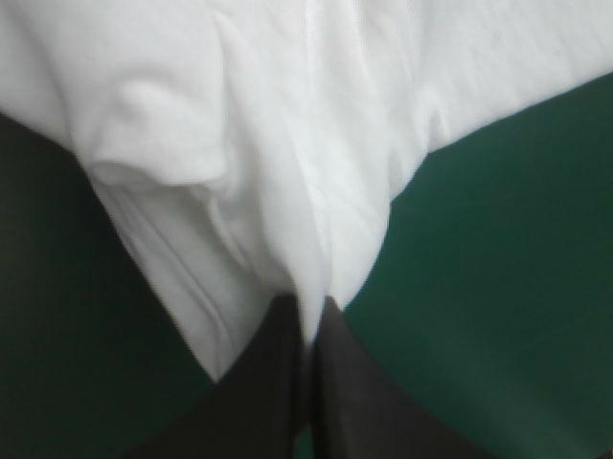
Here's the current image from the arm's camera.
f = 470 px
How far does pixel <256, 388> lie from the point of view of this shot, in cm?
Estimated at 7.6 centimetres.
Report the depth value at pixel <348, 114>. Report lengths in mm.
Depth: 157 millimetres.
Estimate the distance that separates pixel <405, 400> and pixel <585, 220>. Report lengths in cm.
~16.8 centimetres
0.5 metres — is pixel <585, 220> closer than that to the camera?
Yes
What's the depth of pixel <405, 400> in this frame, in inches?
I'd say 2.9 inches.
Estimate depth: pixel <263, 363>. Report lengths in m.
Estimated at 0.084 metres.
